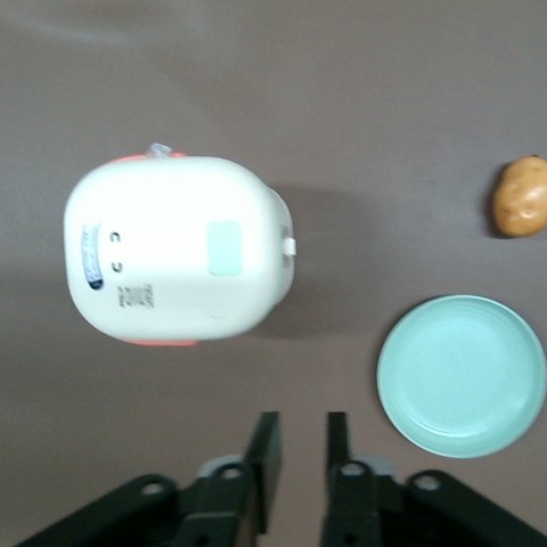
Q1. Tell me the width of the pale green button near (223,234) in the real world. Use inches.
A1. 1.1 in.

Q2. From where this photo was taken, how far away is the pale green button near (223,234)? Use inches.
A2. 14.6 in.

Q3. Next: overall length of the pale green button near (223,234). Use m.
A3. 0.045 m.

